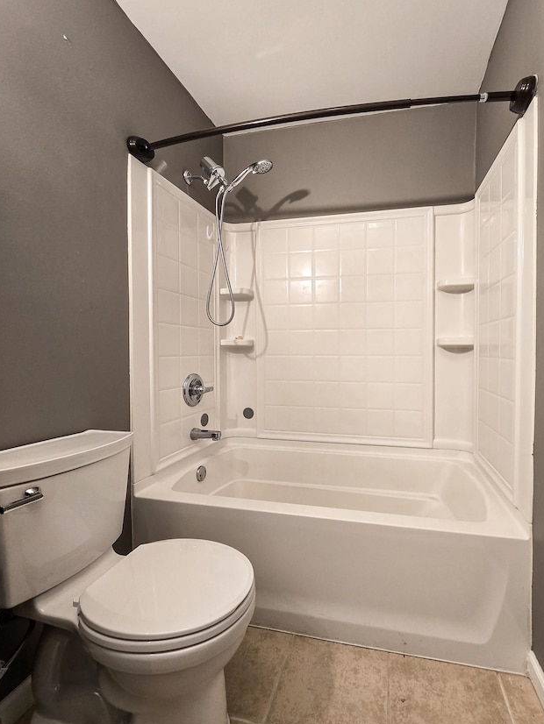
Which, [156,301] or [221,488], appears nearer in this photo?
[156,301]

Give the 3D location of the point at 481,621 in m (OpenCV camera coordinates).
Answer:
(0.70, 0.87, 1.31)

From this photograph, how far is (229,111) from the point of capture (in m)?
2.15

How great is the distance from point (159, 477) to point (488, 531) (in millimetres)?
1291

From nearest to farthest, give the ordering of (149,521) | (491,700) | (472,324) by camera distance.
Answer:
(491,700), (149,521), (472,324)

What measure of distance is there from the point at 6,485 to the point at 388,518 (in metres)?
1.16

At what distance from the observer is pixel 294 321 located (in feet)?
7.63

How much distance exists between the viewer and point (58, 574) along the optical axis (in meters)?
1.06

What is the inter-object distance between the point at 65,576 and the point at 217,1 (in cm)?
204

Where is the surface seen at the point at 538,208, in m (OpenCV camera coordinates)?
(0.86, -0.50, 1.25)

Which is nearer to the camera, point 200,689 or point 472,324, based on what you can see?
point 200,689

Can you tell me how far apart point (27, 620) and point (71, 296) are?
3.31ft

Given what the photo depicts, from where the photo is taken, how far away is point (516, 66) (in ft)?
4.63

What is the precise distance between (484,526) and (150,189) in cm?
183

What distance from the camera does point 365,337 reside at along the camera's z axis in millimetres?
2221

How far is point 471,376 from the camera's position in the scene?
207 centimetres

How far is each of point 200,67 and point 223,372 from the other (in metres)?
1.56

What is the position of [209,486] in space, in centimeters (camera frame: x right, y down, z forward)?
(-32, 65, 201)

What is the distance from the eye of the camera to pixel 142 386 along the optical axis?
1628 millimetres

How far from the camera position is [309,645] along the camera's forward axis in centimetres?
143

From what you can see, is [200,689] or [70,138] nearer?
[200,689]

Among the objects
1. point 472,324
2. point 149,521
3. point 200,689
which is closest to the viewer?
point 200,689

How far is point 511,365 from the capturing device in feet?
4.62
